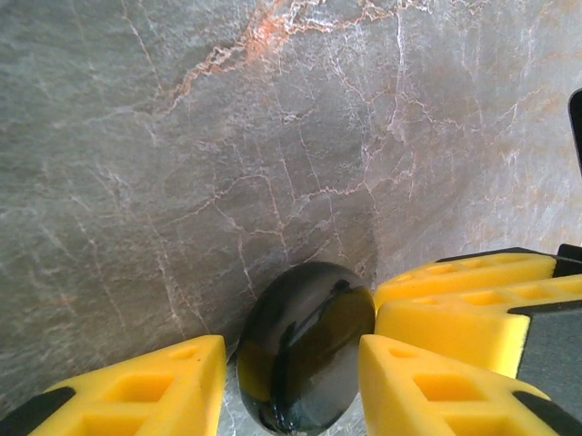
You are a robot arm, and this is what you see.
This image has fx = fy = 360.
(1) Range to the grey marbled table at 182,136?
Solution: 7.9 cm.
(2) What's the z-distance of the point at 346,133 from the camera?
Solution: 11.6 cm.
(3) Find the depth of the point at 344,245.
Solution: 12.5 cm.
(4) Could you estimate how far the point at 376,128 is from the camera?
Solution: 12.6 cm.
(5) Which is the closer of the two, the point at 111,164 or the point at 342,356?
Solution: The point at 111,164.
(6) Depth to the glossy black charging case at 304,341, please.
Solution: 8.7 cm.
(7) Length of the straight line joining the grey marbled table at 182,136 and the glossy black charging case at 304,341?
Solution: 5.6 cm.
